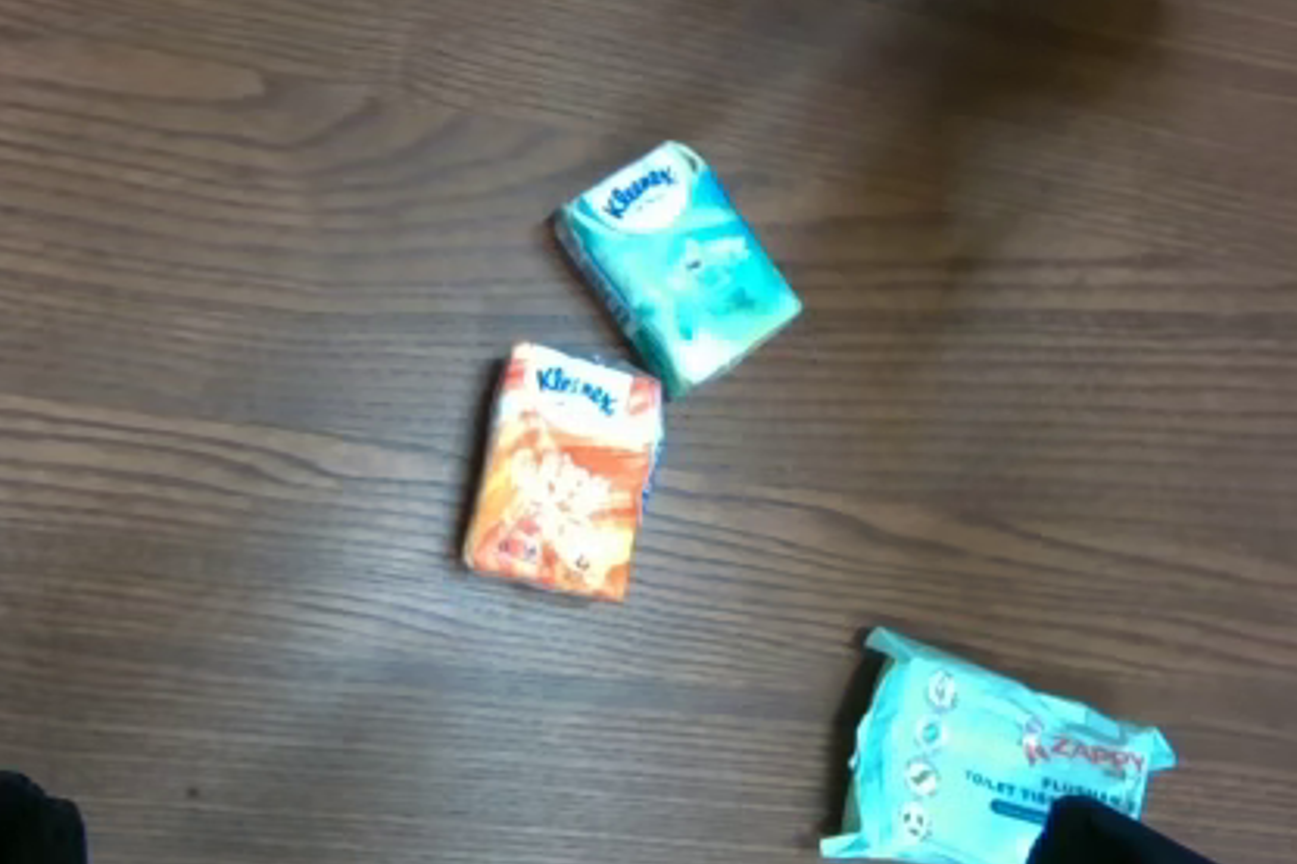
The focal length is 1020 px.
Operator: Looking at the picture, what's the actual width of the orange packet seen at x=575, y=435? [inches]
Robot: I'd put it at 2.1 in.
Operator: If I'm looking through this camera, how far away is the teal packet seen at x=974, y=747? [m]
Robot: The depth is 0.345 m.
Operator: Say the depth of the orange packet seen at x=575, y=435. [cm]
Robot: 31.9 cm.
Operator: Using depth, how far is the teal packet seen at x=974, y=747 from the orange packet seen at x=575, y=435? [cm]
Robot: Just about 17.5 cm.
